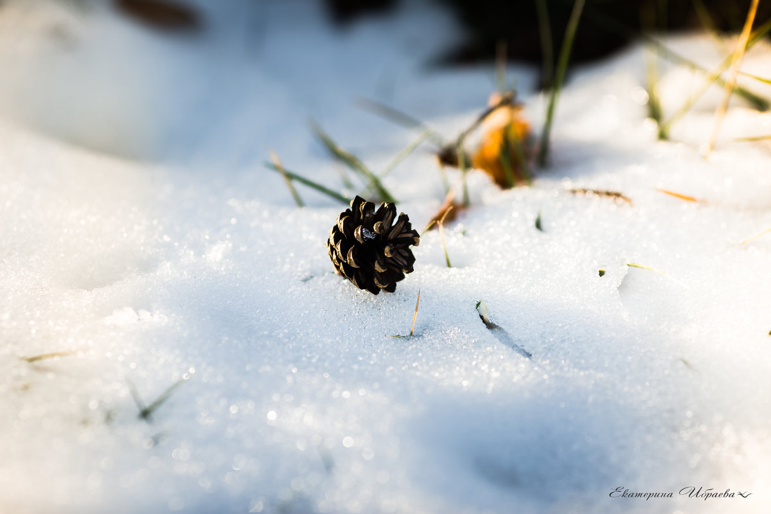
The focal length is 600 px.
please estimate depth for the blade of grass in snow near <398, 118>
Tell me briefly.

Measured from the camera, the blade of grass in snow near <398, 118> is 0.300 meters away.

